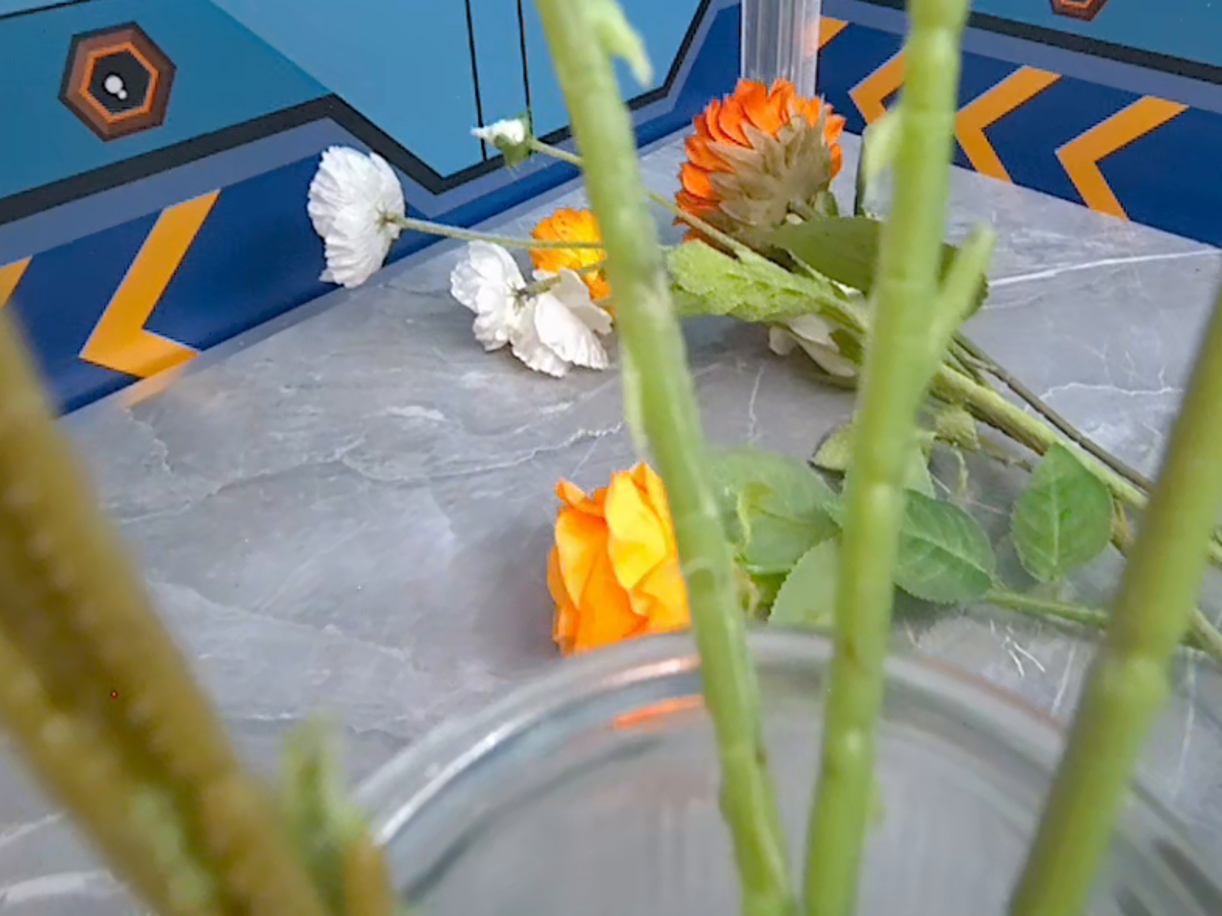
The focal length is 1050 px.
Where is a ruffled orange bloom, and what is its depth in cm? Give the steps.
Pixel: (766, 137)
Edges: (690, 133), (831, 180)
Size in the image = sqrt((831 - 690)**2 + (180 - 133)**2) = 149 px
Actual size ~ 7.2 cm
Distance from the camera = focal length * actual size / size in the image = 1050 * 7.2 / 149 = 50.7 cm
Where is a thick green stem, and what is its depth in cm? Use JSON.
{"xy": [901, 357], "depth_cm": 7.4}
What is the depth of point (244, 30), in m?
0.481
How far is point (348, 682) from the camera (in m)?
0.329
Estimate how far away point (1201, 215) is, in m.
0.664
